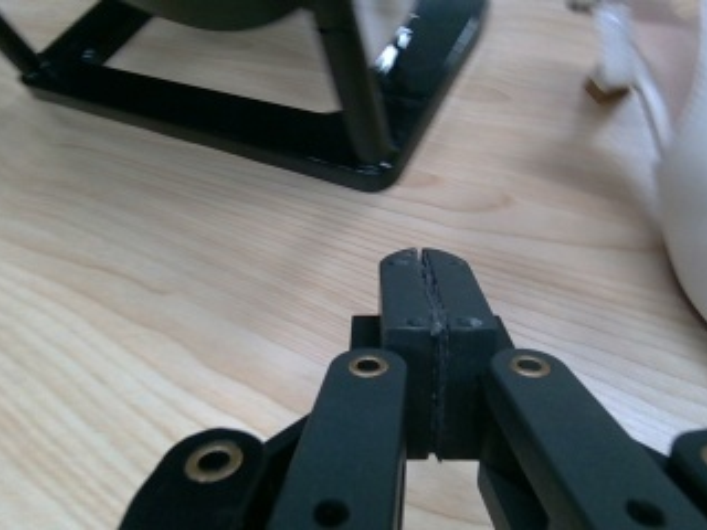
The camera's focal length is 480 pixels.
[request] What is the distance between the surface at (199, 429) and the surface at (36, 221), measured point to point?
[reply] approx. 0.159 m
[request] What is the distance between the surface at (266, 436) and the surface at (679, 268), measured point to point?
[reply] approx. 0.152 m
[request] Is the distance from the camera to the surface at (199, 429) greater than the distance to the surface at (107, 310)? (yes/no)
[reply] no
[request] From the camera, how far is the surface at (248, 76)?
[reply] approx. 0.281 m
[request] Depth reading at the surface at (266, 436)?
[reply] approx. 0.171 m
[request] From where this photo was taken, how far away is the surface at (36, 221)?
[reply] approx. 0.259 m
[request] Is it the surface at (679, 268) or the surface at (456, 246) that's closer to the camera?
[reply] the surface at (679, 268)
